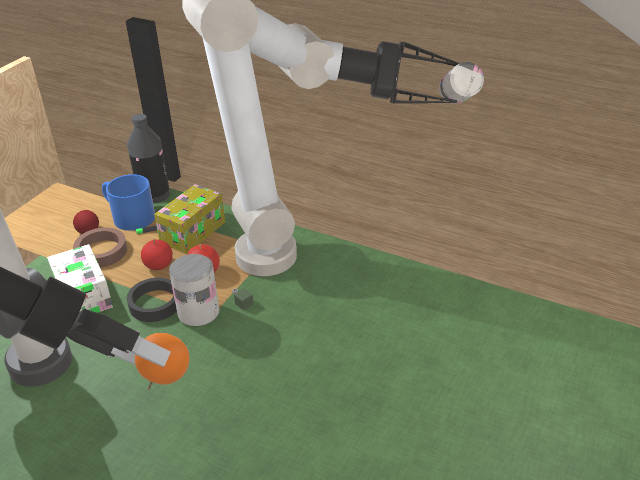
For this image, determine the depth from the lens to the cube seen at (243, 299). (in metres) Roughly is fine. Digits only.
1.3
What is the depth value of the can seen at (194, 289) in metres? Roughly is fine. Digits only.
1.2
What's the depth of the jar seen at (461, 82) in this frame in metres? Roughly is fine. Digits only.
1.4
